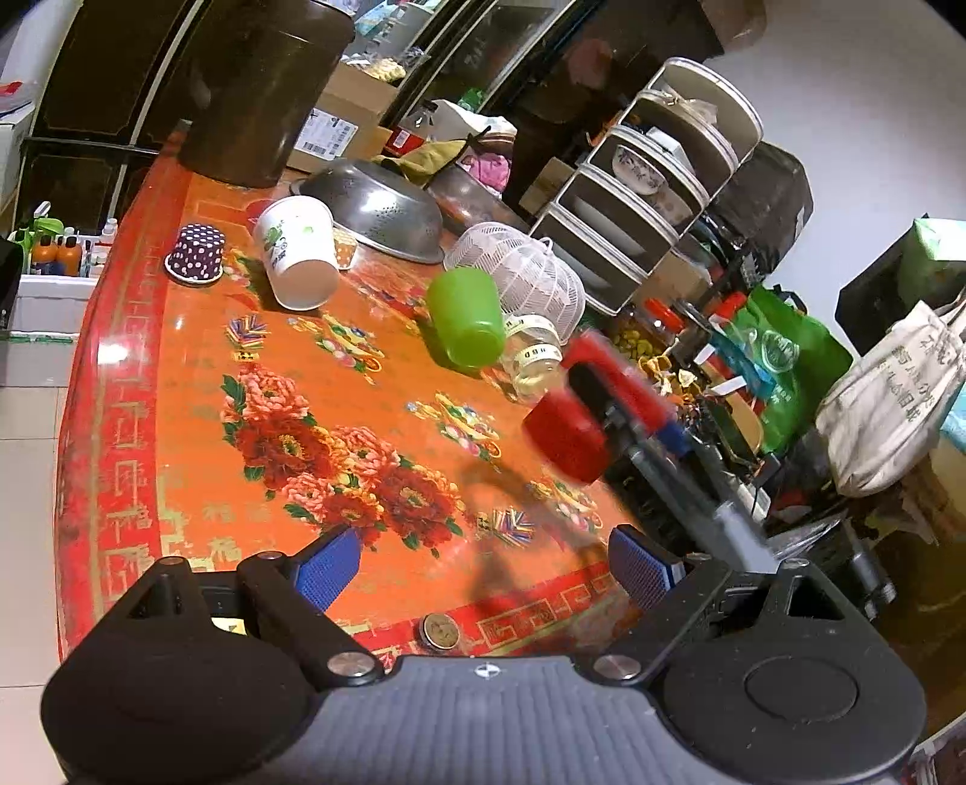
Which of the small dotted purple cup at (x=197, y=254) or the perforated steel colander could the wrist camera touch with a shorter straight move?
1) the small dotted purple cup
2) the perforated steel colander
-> 1)
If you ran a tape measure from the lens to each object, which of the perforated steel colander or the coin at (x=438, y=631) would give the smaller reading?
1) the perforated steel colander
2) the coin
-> 2)
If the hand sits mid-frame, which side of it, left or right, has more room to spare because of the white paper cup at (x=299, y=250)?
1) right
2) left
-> 1)
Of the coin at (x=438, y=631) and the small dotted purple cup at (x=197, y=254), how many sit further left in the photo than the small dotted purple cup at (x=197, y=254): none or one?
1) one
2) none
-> 2)
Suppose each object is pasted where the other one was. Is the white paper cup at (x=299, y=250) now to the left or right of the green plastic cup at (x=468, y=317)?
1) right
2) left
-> 1)
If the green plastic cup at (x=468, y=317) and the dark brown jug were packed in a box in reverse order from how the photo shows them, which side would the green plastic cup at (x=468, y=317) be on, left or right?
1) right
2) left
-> 2)
